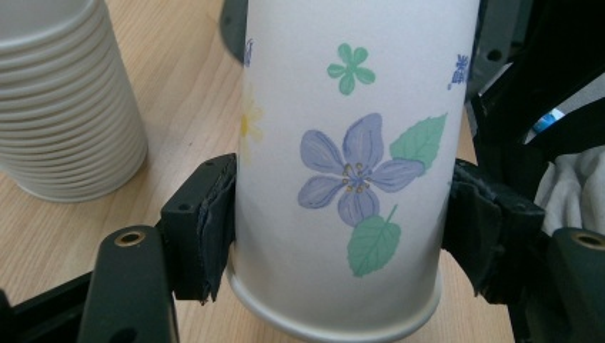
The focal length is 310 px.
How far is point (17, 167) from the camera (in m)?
0.140
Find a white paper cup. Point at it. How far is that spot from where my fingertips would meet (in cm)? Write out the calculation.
Where the fingertips would meet: at (330, 189), depth ≈ 11.2 cm
White paper cup: at (356, 65), depth ≈ 6.1 cm
Ahead = object depth - fingertip depth = 6.1 - 11.2 = -5.1 cm
Right of the fingertips ≈ 0.0 cm
Down from the fingertips ≈ -2.7 cm
Straight-line distance = √(ahead² + right² + down²) = √((-5.1)² + 0.0² + (-2.7)²) = 5.8 cm
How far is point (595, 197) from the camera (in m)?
0.224
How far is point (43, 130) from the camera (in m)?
0.123
